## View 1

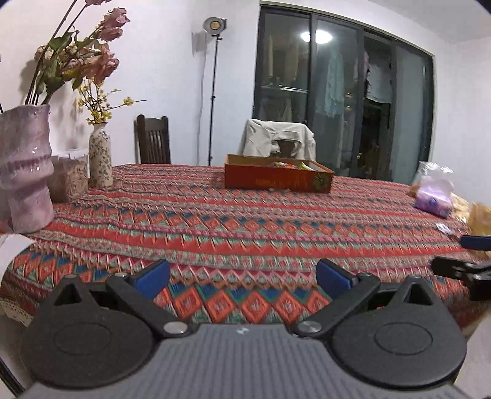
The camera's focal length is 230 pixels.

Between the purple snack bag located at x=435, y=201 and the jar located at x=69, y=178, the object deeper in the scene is the purple snack bag.
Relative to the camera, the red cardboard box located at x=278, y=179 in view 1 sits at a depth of 65 cm.
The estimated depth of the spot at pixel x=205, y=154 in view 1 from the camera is 209 cm.
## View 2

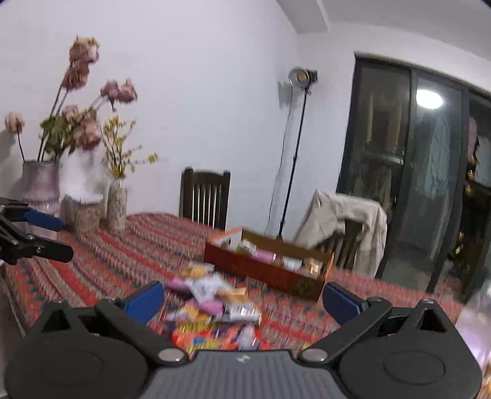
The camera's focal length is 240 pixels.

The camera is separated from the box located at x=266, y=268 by 57 cm.
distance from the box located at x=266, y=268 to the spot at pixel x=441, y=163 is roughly 208 cm
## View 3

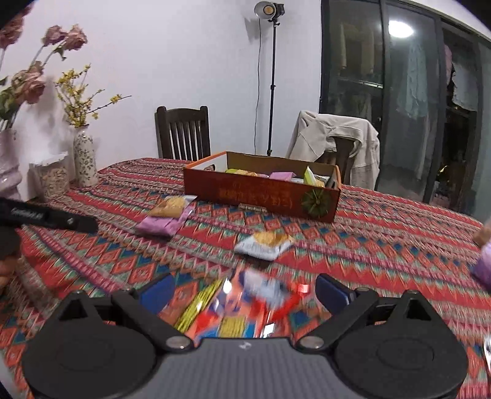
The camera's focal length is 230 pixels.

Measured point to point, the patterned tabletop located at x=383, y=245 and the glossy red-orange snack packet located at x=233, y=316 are 30 cm apart.
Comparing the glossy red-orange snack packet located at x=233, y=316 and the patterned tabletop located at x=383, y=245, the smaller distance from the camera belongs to the glossy red-orange snack packet.
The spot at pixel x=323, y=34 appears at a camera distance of 140 cm.
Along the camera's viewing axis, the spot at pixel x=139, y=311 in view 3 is 7 cm out.
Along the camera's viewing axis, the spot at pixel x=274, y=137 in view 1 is 153 cm out.
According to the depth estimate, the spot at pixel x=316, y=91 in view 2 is 201 cm from the camera.
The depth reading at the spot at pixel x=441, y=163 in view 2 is 165 cm.
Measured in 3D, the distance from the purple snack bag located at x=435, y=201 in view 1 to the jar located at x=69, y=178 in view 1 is 105 cm.
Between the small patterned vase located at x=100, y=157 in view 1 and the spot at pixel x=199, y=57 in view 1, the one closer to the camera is the small patterned vase located at x=100, y=157 in view 1.
